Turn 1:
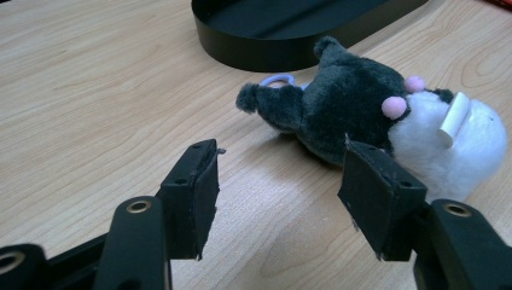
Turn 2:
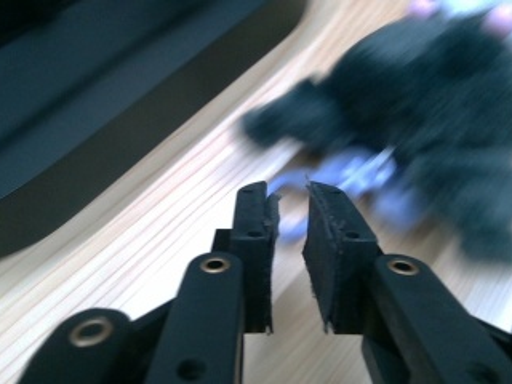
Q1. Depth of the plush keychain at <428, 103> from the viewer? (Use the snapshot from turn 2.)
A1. 4.7 inches

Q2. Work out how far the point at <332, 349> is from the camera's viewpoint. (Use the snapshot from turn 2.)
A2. 4.5 inches

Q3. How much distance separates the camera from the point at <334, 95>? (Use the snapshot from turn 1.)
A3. 5.4 inches

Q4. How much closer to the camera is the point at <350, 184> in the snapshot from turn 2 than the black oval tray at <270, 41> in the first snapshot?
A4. 3.1 inches

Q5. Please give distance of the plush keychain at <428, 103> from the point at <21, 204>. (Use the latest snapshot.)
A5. 6.1 inches

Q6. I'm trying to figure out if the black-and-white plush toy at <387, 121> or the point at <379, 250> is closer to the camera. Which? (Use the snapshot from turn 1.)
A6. the point at <379, 250>

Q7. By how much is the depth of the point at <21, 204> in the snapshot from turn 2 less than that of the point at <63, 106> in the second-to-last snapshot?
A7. 3.1 inches

